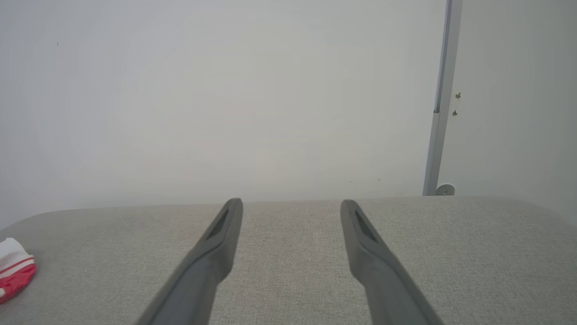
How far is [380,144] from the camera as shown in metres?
0.546

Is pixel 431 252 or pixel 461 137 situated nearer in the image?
pixel 431 252

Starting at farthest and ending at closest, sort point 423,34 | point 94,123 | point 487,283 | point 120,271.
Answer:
point 94,123
point 423,34
point 120,271
point 487,283

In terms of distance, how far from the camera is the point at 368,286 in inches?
2.95

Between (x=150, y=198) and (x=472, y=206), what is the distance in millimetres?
705

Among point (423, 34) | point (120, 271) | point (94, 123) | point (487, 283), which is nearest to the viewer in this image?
point (487, 283)

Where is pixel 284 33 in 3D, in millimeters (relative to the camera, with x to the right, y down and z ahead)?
(-9, -245, 474)

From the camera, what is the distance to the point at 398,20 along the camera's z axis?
1.483 ft

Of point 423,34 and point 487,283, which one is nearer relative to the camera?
point 487,283

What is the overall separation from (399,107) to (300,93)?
20.5 centimetres

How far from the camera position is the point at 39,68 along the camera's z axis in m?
0.532

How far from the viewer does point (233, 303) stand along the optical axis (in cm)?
26.8

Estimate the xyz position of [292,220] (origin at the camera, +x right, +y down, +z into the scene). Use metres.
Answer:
(0.005, 0.091, 0.388)

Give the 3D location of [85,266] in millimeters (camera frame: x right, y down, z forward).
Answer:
(-300, 153, 357)

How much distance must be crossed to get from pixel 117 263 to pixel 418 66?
0.611m

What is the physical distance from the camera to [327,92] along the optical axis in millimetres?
512

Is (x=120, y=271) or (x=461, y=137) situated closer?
(x=120, y=271)

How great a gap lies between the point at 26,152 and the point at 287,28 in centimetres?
74.4

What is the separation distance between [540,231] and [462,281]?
16.1cm

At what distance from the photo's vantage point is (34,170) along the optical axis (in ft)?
2.134

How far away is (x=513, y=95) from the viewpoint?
20.25 inches

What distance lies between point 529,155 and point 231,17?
0.719 meters

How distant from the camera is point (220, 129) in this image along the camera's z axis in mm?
563
